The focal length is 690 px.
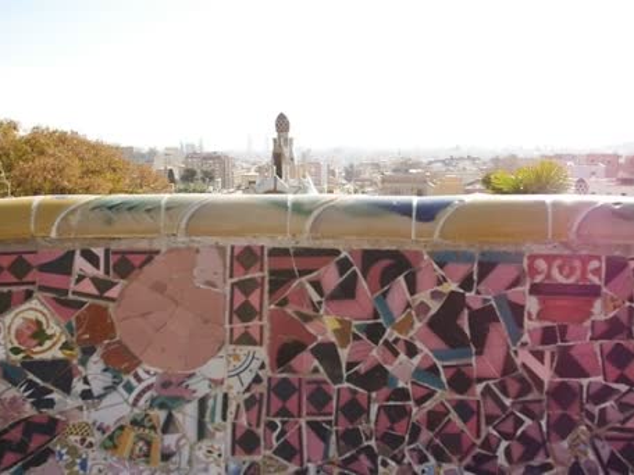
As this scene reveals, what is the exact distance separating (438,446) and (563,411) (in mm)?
350

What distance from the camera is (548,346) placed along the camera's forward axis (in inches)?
73.5

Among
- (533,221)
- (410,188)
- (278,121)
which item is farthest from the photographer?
(410,188)

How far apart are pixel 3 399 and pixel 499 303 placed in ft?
4.68

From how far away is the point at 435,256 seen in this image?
1885mm

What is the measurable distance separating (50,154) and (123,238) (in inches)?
490

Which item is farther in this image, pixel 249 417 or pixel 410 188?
pixel 410 188

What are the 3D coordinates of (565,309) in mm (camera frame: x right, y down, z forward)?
(665, 192, 1853)

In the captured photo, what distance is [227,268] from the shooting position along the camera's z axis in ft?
6.39

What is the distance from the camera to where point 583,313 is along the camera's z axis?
1.85m

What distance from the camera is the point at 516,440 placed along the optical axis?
6.18 ft

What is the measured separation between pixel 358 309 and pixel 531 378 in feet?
1.66

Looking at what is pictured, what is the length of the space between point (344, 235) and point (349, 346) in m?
0.31

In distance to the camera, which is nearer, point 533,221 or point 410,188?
point 533,221

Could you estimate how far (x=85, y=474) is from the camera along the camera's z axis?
1.97 m

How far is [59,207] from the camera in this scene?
1.95 metres

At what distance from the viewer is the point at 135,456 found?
6.49 feet

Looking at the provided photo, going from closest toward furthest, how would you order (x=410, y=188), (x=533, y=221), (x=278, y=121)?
1. (x=533, y=221)
2. (x=278, y=121)
3. (x=410, y=188)

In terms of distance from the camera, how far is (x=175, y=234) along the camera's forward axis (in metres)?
1.93

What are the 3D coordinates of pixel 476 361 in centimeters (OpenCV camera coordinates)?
(43, 34, 189)

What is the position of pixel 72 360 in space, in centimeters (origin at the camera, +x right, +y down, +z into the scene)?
(-70, 35, 198)

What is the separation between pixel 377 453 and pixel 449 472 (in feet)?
0.67
